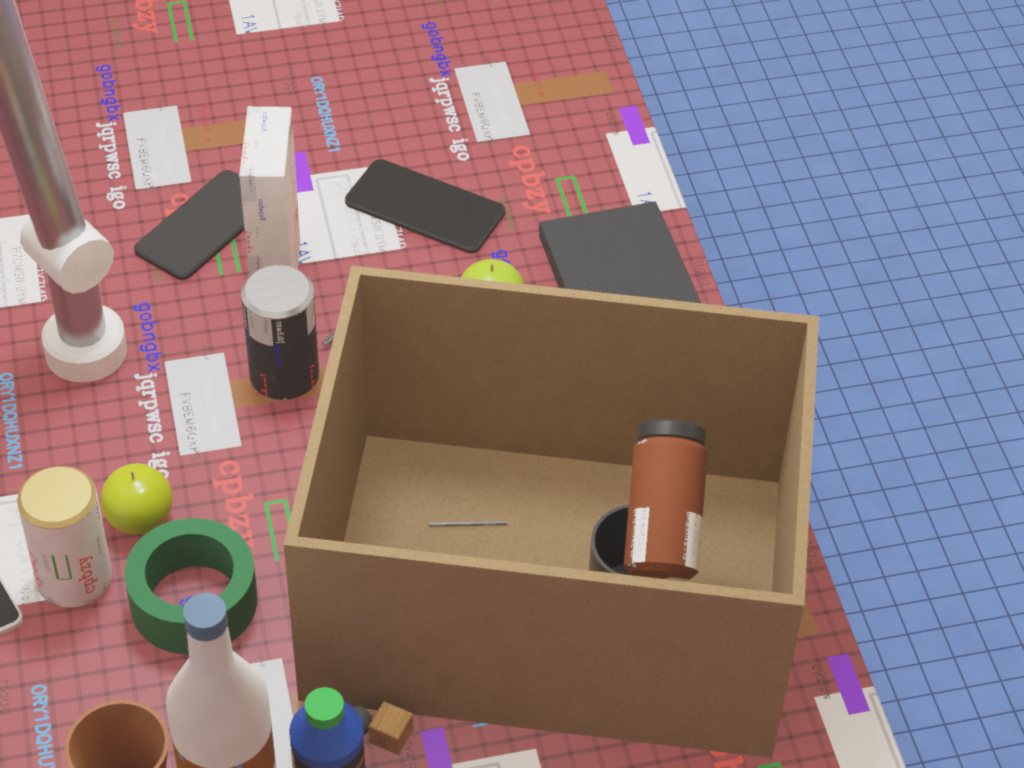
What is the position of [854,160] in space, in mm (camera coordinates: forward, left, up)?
(3350, -516, 337)

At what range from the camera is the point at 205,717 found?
1.621 metres

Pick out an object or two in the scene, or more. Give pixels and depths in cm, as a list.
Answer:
- can (280, 332): 201.3 cm

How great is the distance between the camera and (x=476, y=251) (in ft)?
7.282

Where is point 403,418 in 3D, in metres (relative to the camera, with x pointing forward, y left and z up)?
(2.035, 0.099, -0.032)

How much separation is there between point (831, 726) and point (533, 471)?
365 mm

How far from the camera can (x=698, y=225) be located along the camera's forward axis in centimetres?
325.2

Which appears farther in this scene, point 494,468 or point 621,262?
point 621,262

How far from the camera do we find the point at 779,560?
189.6 cm

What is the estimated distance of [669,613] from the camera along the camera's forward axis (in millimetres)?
1711

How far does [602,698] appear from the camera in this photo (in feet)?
5.947

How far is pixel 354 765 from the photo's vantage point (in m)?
1.763

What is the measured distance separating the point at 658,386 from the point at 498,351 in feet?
0.473

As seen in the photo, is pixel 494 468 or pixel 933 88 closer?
pixel 494 468

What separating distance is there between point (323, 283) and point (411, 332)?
0.886ft

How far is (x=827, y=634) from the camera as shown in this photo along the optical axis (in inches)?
76.01

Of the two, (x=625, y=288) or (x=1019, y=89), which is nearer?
(x=625, y=288)

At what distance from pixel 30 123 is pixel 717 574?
0.708 m
